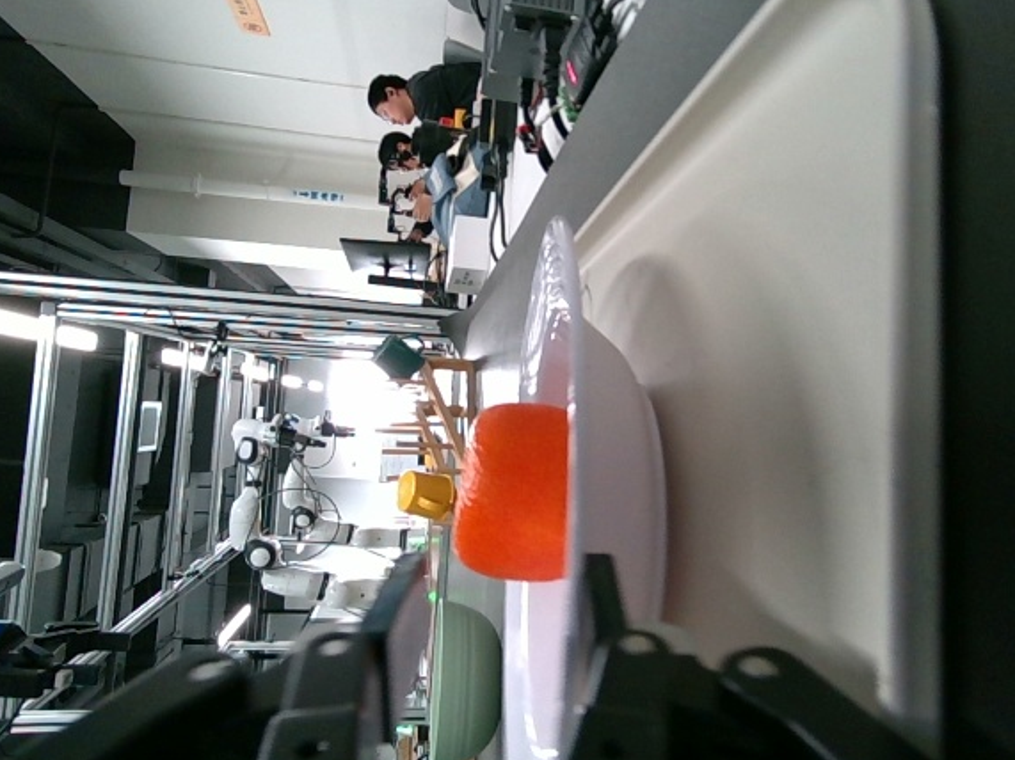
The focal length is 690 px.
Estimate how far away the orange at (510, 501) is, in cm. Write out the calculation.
Physical span: about 6.2 cm
Endpoints: (510, 403), (510, 579)
Span in pixels = 579 - 403 = 176 px
Distance = focal length * physical span / span in pixels = 690 * 6.2 / 176 = 24.3 cm
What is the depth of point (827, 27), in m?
0.146
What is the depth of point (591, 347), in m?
0.192
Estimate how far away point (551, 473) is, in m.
0.234
